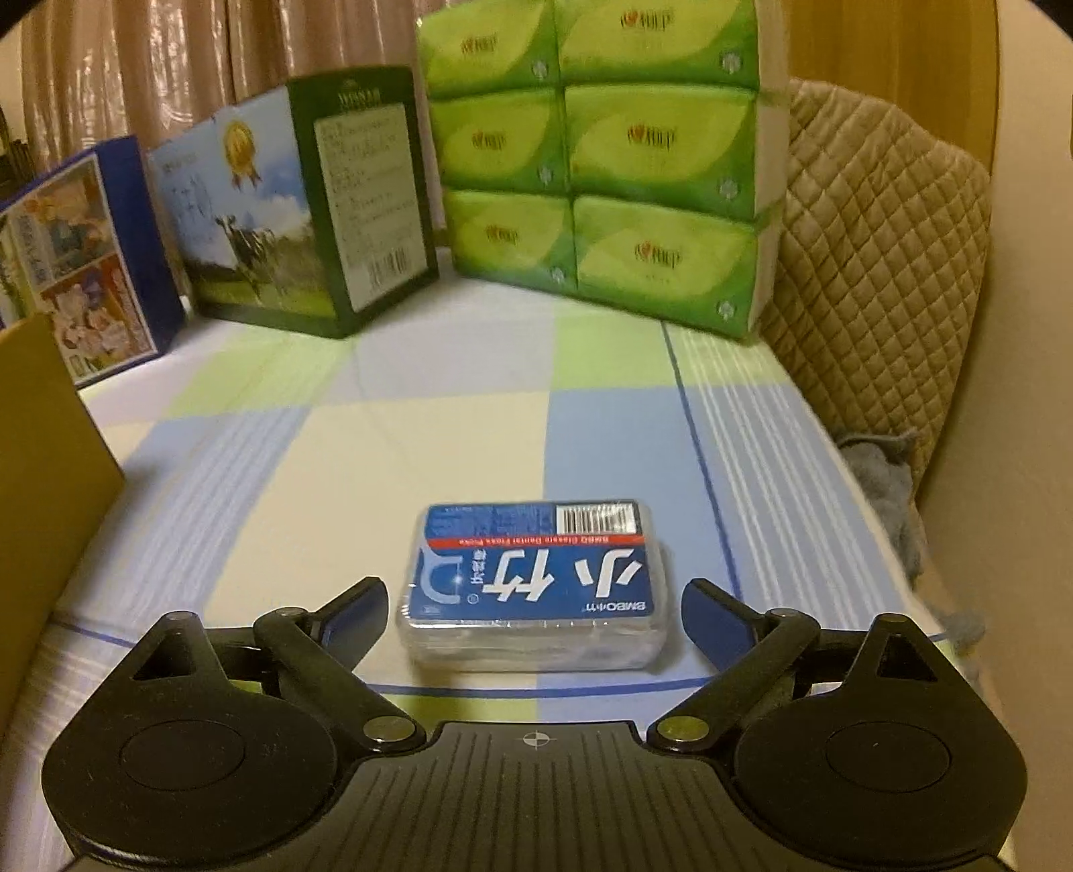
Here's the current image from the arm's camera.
Question: To get the grey cloth at [877, 461] centred in the shot as soon as possible, should the camera turn left or right?
Answer: right

Question: If I add a logo on one half, which half keeps it off the part of the grey cloth at [877, 461], right or left?
Answer: left

